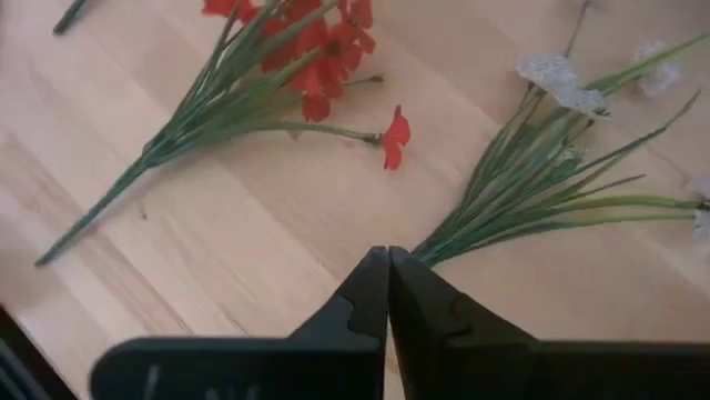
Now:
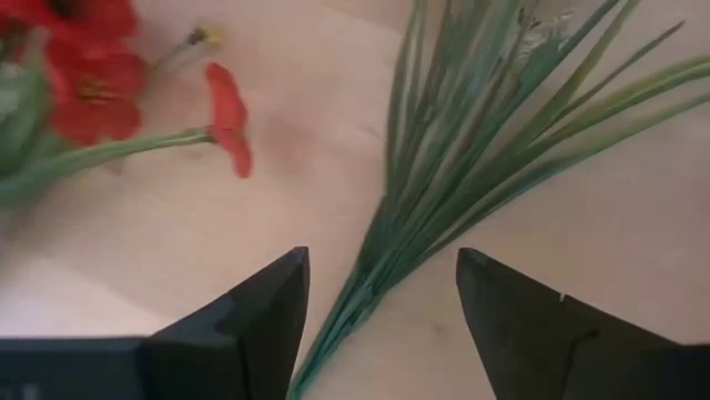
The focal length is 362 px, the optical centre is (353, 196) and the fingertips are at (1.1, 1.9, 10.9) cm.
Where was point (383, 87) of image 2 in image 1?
[473, 147]
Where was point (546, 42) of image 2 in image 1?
[573, 158]
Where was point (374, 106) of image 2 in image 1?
[462, 155]
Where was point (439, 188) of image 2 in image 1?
[487, 215]
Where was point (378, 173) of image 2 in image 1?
[454, 195]
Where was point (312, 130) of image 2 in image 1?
[420, 154]
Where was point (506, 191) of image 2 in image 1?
[523, 229]
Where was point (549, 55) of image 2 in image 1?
[572, 167]
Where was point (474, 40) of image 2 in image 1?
[535, 141]
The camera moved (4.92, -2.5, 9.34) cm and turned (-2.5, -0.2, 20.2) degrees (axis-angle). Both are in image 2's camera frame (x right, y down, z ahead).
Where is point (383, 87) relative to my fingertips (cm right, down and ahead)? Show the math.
Same point in image 1: (473, 147)
Lens distortion: small
With the camera's turn undone = (473, 147) rotated by (2.5, 0.2, -20.2) degrees = (448, 92)
Disparity in x = 448 - 383 = 65 px
Pixels from centre = 448 - 353 = 95 px
Depth = (focal length * move right - pixels from centre * move ahead) / disparity = (362 * 4.92 - 95 * 9.34) / 65 = (1781.04 - 887.3) / 65 = 893.74 / 65 = 13.7 cm
Right of the camera = (x - centre x) * depth / focal length = (383 - 353) * 13.7 / 362 = 1.1 cm
Down from the camera = (y - centre y) * depth / focal length = (87 - 196) * 13.7 / 362 = -4.1 cm
Offset = (right, down, depth) - fingertips = (1.1, -4.1, 13.7) - (1.1, 1.9, 10.9) = (0.0, -6.0, 2.8) cm
Between the fingers? no
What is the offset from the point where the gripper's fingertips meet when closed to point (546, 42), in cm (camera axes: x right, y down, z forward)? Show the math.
Same point in image 1: (573, 158)
Lens distortion: small
With the camera's turn undone = (573, 158) rotated by (2.5, 0.2, -20.2) degrees = (547, 67)
Disparity in y = 67 - 42 = 25 px
Pixels from centre = 67 - 196 = -129 px
Depth = (focal length * move down - pixels from centre * move ahead) / disparity = (362 * (-2.5) - (-129) * 9.34) / 25 = (-905 - (-1204.86)) / 25 = 299.86 / 25 = 12.0 cm
Right of the camera = (x - centre x) * depth / focal length = (546 - 353) * 12.0 / 362 = 6.4 cm
Down from the camera = (y - centre y) * depth / focal length = (42 - 196) * 12.0 / 362 = -5.1 cm
Offset = (right, down, depth) - fingertips = (6.4, -5.1, 12.0) - (1.1, 1.9, 10.9) = (5.3, -7.0, 1.1) cm
Between the fingers? no
